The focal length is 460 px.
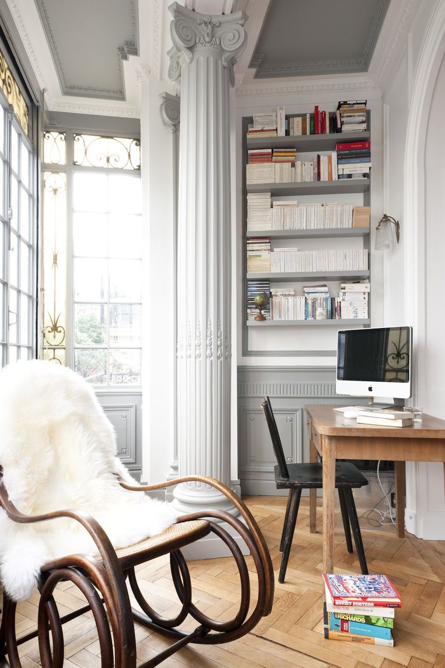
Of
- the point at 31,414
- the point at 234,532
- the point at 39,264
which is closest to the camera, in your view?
the point at 31,414

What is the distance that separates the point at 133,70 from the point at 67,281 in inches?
64.5

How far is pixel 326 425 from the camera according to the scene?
206 cm

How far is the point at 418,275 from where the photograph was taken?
274cm

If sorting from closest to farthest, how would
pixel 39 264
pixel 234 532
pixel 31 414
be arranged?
1. pixel 31 414
2. pixel 234 532
3. pixel 39 264

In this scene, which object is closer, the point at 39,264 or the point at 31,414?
the point at 31,414

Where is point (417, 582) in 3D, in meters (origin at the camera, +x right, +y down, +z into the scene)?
(0.92, 1.17, 2.19)

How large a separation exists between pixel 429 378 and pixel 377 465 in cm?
89

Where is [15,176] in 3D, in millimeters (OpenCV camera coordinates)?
(-1293, -982, 2898)

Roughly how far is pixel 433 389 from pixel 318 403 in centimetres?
94

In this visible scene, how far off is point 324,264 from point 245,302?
0.65 m

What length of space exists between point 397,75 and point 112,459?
9.94 ft

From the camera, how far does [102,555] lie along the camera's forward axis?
1175mm

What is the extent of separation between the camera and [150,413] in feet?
10.7

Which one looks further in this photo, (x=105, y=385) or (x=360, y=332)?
(x=105, y=385)

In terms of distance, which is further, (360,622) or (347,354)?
(347,354)

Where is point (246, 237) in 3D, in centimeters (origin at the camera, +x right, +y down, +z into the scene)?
(18, -74, 358)

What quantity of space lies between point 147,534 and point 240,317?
85.7 inches

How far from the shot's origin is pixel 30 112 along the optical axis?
325 centimetres

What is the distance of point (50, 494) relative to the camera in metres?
1.68

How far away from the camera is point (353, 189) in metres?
3.50

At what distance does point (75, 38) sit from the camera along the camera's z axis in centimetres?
310

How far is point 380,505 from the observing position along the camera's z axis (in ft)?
10.7
